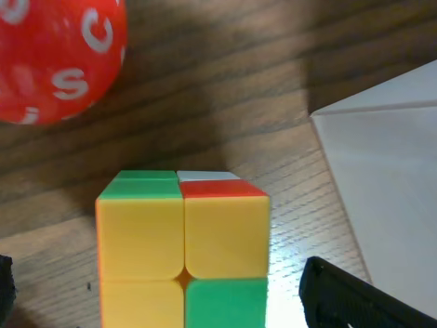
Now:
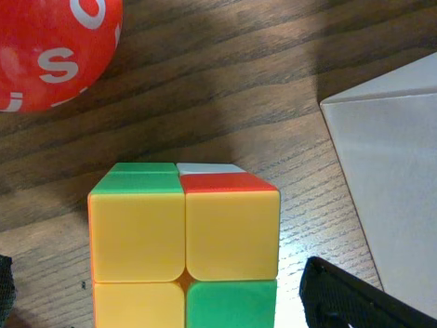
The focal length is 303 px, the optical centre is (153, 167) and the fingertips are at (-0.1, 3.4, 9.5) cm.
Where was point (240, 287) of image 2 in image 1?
[235, 285]
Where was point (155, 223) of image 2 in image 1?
[157, 226]
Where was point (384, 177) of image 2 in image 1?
[372, 184]
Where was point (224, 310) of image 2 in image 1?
[220, 307]
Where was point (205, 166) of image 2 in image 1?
[204, 174]
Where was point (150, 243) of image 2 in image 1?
[153, 244]
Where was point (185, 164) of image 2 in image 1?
[185, 172]
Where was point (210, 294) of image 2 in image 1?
[208, 291]
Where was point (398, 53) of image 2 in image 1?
[382, 69]
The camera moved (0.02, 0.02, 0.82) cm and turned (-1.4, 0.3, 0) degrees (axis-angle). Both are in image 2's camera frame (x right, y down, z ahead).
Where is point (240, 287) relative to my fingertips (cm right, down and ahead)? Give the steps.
Same point in image 1: (235, 285)
Lens distortion: small
With the camera's turn undone = (235, 285) rotated by (1.4, -0.3, 0) degrees = (233, 276)
Shift in y = 276 - 287 = -11 px
Pixels from centre = 276 - 167 = 109 px
Depth = (focal length * move down - pixels from centre * move ahead) / shift = (303 * 0.02 - 109 * 0.82) / (-11) = (6.06 - 89.38) / (-11) = -83.32 / (-11) = 7.6 cm
Right of the camera = (x - centre x) * depth / focal length = (240 - 153) * 7.6 / 303 = 2.2 cm
Down from the camera = (y - centre y) * depth / focal length = (287 - 167) * 7.6 / 303 = 3.0 cm
Offset = (right, down, depth) - fingertips = (2.2, 3.0, 7.6) - (-0.1, 3.4, 9.5) = (2.3, -0.4, -1.9) cm
Between the fingers? maybe
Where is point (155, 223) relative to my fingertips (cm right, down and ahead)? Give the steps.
Same point in image 1: (157, 226)
Lens distortion: small
With the camera's turn undone = (157, 226) rotated by (1.4, -0.3, 0) degrees = (155, 218)
Shift in y = 218 - 223 = -5 px, too small to triangulate
Estimated depth ≈ 7.6 cm
Right of the camera = (x - centre x) * depth / focal length = (155 - 153) * 7.6 / 303 = 0.1 cm
Down from the camera = (y - centre y) * depth / focal length = (223 - 167) * 7.6 / 303 = 1.4 cm
Offset = (right, down, depth) - fingertips = (0.1, 1.4, 7.6) - (-0.1, 3.4, 9.5) = (0.2, -2.0, -1.9) cm
Between the fingers? no
